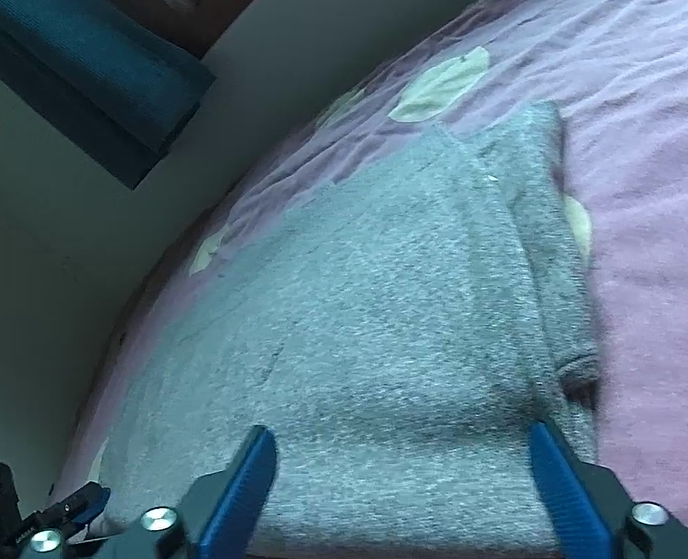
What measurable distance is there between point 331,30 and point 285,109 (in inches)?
6.77

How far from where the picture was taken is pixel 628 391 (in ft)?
0.32

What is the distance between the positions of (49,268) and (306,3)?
1042mm

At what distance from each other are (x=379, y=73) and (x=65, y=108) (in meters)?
0.56

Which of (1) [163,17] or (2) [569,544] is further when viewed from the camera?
(1) [163,17]

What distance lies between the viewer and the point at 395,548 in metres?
0.11

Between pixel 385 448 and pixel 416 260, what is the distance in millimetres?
90

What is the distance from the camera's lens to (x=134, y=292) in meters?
1.15

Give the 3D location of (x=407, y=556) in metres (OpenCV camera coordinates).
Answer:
(0.017, 0.084, 0.112)

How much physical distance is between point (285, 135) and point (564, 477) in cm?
77.9

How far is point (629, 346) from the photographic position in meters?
0.11

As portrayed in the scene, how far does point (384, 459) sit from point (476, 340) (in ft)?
0.17

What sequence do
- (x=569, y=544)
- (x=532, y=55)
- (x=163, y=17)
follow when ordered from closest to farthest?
(x=569, y=544) < (x=532, y=55) < (x=163, y=17)

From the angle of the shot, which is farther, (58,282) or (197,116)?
(58,282)

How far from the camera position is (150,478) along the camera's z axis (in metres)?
0.28

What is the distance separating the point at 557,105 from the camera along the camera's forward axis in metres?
0.22

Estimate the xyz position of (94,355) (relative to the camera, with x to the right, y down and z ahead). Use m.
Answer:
(-0.745, 0.200, 1.119)

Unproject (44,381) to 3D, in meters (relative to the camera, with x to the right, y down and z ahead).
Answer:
(-0.841, 0.248, 0.966)

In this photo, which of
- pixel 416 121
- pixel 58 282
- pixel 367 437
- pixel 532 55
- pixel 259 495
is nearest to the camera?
pixel 259 495

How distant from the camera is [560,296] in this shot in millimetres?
128

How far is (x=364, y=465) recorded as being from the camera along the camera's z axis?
14.4cm

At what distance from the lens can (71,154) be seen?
87.2cm

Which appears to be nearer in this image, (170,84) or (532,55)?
(532,55)
